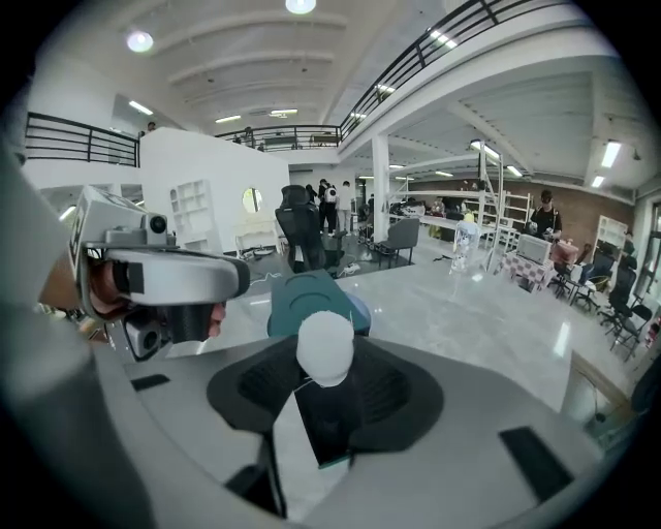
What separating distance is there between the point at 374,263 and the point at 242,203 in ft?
10.370

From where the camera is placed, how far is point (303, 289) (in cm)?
35.1

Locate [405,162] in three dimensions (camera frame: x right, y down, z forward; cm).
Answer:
(261.3, -335.1, 446.8)

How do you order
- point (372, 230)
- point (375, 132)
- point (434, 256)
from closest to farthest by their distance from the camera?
point (375, 132), point (434, 256), point (372, 230)

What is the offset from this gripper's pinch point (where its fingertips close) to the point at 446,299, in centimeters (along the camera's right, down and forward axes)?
(38.5, 6.9, 31.4)

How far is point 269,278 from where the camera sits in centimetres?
243.1

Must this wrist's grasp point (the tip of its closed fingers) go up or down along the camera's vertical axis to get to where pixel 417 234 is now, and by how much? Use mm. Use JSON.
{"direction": "up", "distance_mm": 402}

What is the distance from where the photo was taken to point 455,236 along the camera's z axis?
1.782ft

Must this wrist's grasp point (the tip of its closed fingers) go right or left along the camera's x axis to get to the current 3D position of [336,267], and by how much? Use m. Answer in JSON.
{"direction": "right", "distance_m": 0.093}

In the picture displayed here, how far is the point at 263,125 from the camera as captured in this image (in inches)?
227.21

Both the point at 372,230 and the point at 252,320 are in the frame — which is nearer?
the point at 252,320

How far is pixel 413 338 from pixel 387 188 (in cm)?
334.6

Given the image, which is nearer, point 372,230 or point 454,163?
point 454,163

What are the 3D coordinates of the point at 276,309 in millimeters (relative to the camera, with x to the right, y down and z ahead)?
(-102, 94, 287)

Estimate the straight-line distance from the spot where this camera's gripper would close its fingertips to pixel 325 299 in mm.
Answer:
210

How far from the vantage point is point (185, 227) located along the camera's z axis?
2835mm

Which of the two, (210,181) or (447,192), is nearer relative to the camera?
(447,192)

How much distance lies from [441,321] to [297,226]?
125.0 cm

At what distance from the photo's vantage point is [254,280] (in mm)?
2380

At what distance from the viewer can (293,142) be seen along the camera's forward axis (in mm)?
4323

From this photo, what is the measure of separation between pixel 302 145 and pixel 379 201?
365.1cm

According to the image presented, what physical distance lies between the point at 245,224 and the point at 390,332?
11.465 ft

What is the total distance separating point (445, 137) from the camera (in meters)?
2.512

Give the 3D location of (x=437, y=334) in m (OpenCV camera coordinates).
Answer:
(0.260, 0.176, 0.308)

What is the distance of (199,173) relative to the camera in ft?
8.600

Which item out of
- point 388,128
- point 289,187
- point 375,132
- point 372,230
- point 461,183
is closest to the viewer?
point 289,187

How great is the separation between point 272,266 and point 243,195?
1.852 metres
